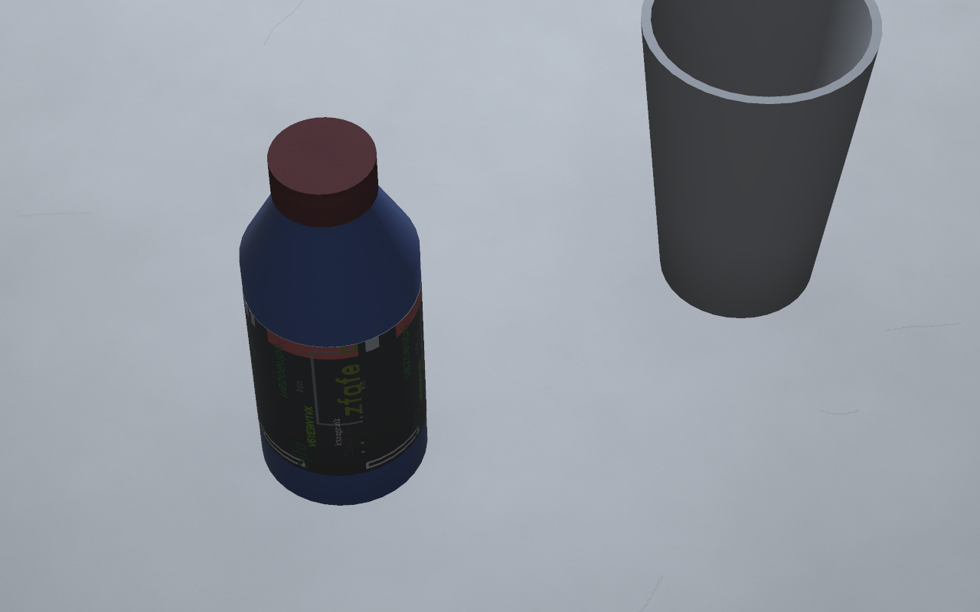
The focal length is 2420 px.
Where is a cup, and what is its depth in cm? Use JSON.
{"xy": [750, 151], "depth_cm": 71.9}
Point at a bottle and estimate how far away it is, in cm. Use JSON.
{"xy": [334, 320], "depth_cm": 67.5}
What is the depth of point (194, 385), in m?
0.771
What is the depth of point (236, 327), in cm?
78.7
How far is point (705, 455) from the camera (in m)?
0.751
